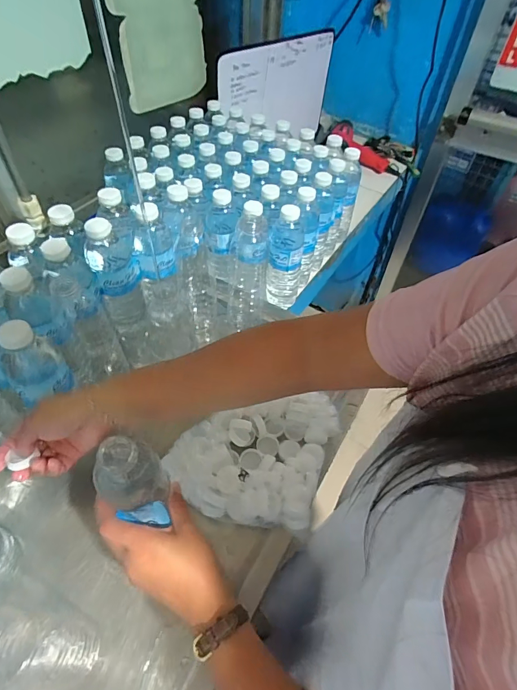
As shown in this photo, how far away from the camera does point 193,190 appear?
2.101 ft

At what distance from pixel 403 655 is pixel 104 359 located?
0.551 metres

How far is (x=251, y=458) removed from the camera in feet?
1.701

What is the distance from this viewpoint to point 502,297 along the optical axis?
0.228 m

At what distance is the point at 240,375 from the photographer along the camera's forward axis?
386 millimetres

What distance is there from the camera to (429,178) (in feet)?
3.957

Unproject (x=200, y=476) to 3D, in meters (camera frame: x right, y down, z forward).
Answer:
(-0.073, 0.168, 0.488)

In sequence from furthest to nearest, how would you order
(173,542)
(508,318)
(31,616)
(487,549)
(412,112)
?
(412,112), (31,616), (173,542), (508,318), (487,549)

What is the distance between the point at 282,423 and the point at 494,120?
3.344 ft

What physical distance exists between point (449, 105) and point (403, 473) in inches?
47.00

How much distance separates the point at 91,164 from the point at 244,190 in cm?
32.6

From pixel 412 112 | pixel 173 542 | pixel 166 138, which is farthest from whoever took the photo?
pixel 412 112

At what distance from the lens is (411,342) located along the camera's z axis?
0.941 feet

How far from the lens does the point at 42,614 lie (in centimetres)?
41.2

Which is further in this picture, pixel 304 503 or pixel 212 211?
pixel 212 211

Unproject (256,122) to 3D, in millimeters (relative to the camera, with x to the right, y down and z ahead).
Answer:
(-5, -491, 823)

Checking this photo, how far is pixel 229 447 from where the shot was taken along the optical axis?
51.8cm

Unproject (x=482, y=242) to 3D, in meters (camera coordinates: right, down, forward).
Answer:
(1.268, -0.578, 2.103)

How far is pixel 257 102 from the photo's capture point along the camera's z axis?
0.984m

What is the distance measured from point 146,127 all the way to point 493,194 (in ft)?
5.980

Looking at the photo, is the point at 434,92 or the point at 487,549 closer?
the point at 487,549

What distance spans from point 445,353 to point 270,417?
1.041ft
